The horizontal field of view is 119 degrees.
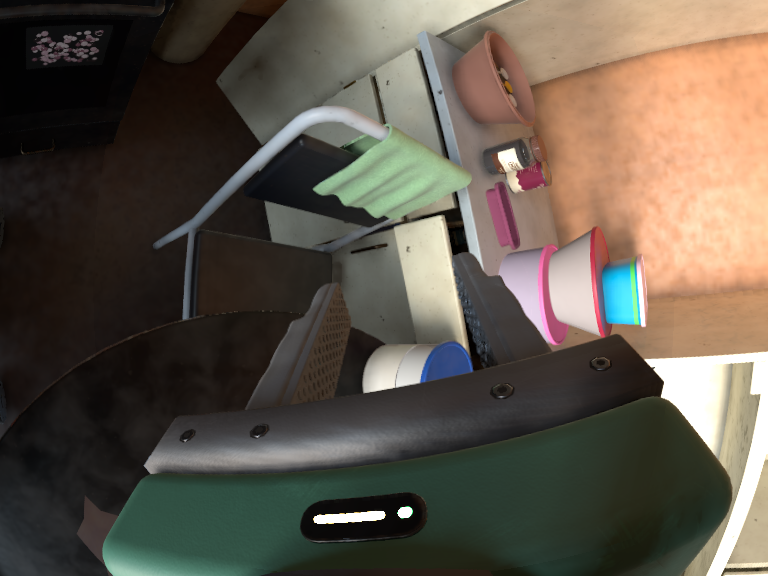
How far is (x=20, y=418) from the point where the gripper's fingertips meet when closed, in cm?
41.9

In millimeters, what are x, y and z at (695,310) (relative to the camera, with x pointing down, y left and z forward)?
(60, -836, 745)

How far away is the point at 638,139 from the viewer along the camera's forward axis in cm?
89.0

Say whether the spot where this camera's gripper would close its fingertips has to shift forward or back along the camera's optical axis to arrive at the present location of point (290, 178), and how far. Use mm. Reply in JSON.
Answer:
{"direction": "forward", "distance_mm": 384}

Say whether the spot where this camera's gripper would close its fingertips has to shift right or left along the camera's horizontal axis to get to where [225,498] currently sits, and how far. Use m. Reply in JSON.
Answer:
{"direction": "left", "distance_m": 0.036}

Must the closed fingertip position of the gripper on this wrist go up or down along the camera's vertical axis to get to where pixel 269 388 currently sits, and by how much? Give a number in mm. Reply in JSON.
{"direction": "down", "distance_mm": 29}

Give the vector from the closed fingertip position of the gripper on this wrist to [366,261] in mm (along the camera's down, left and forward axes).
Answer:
(-70, 53, 776)

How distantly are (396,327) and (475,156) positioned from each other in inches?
18.15

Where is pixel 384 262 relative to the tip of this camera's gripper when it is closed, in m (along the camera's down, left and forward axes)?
(-0.065, 0.007, 0.736)

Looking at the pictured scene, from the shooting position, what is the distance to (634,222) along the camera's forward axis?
0.964 m

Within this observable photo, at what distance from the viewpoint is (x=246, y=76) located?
1.023m

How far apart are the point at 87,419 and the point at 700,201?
4.687 ft

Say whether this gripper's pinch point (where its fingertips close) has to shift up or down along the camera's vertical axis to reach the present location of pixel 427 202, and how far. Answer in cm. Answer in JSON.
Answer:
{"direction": "up", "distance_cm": 16.8}

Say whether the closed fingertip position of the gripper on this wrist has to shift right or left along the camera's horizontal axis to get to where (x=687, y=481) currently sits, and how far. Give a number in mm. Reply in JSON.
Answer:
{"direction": "right", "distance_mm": 33}

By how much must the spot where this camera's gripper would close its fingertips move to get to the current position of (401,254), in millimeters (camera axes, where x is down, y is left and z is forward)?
(-74, -30, 614)

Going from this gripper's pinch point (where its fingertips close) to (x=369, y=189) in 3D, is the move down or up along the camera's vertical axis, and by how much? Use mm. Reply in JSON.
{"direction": "up", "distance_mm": 170}

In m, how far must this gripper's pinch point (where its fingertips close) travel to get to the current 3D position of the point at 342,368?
0.419

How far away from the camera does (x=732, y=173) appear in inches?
27.85

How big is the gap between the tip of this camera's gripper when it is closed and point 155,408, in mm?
356

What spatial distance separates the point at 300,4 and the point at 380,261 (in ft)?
2.426
